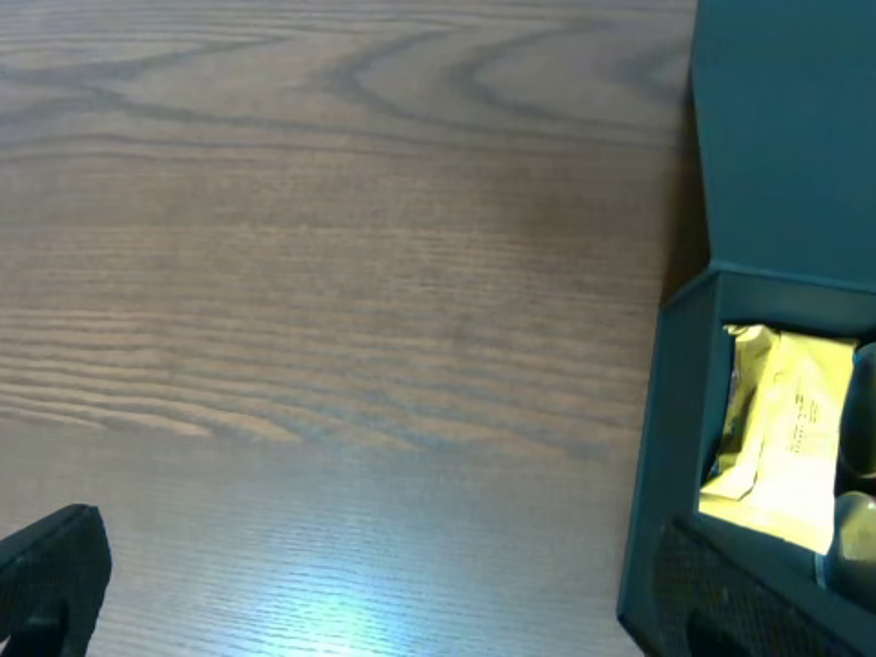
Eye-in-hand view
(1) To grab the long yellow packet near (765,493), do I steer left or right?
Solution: right
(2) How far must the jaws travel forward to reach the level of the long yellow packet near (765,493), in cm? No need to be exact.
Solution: 16
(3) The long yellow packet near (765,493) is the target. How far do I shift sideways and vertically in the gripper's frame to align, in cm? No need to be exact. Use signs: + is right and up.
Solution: (20, -14)
